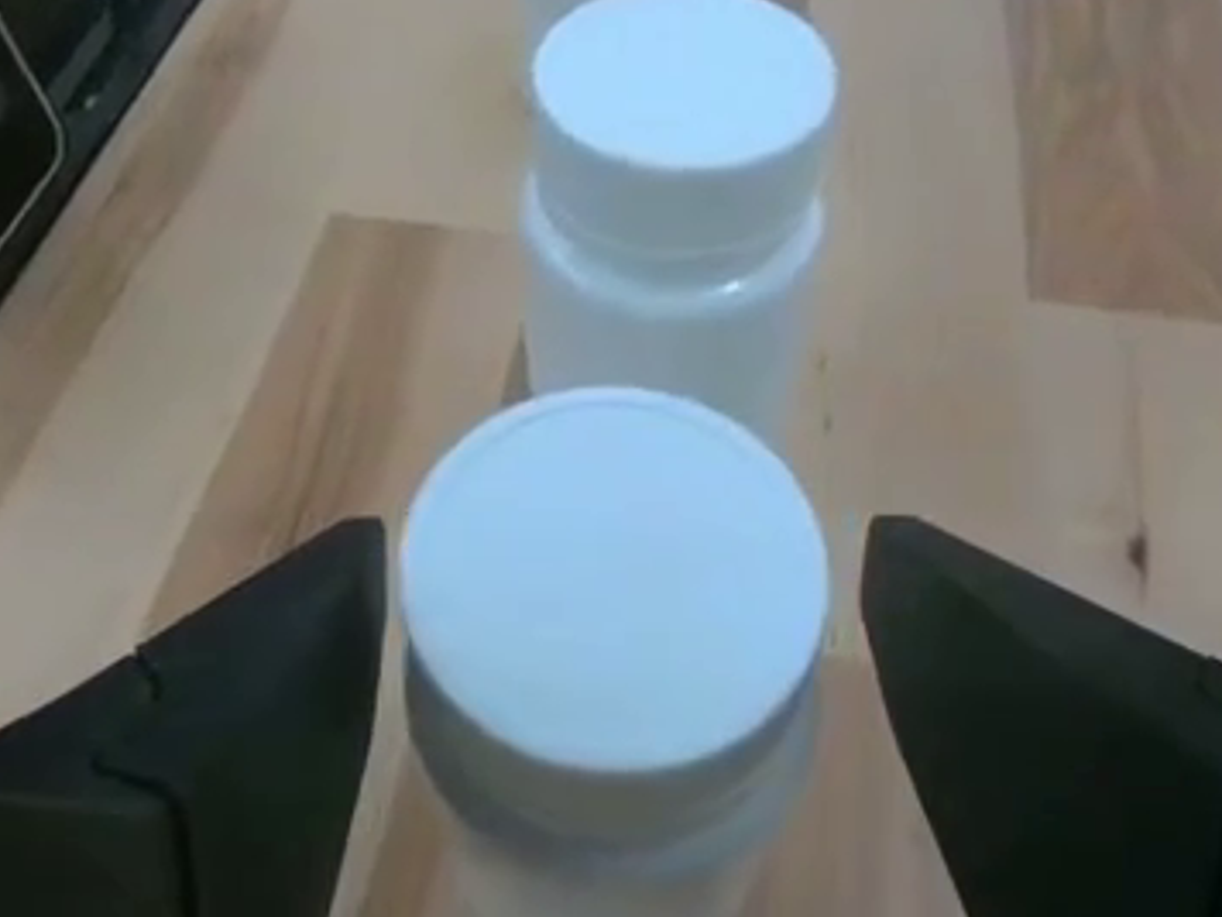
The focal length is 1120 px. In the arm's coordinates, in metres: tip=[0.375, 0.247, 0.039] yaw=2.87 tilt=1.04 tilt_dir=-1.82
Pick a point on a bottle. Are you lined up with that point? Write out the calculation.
Bottle: pixel (612, 589)
Where the gripper would land if lowered vertically: (627, 558)
Error right in the image: about -0.003 m
Error up in the image: about -0.012 m
Image right, in the arm's axes = (cos(yaw), sin(yaw)) = (cos(2.87), sin(2.87)) = (-0.963, 0.268)
Image up, in the arm's axes = (-sin(yaw), cos(yaw)) = (-0.268, -0.963)
Move = error right * image right + error up * image up = -0.003 * (-0.963, 0.268) + (-0.012) * (-0.268, -0.963) = (0.006, 0.011) m
New position = tip + move = (0.375, 0.247) + (0.006, 0.011) = (0.381, 0.258) m
Distance to move = sqrt(0.006^2 + 0.011^2) = 0.013 m
Lined up (within 0.02 m)? 0.013 < 0.02, so yes
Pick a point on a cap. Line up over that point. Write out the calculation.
Cap: pixel (681, 70)
Where the gripper would land if lowered vertically: (627, 558)
Error right in the image: about 0.009 m
Error up in the image: about 0.054 m
Image right, in the arm's axes = (cos(yaw), sin(yaw)) = (cos(2.87), sin(2.87)) = (-0.963, 0.268)
Image up, in the arm's axes = (-sin(yaw), cos(yaw)) = (-0.268, -0.963)
Move = error right * image right + error up * image up = 0.009 * (-0.963, 0.268) + 0.054 * (-0.268, -0.963) = (-0.023, -0.050) m
New position = tip + move = (0.375, 0.247) + (-0.023, -0.050) = (0.352, 0.197) m
Distance to move = sqrt((-0.023)^2 + (-0.050)^2) = 0.055 m
Lined up already (within 0.02 m)? 0.055 >= 0.02, so no
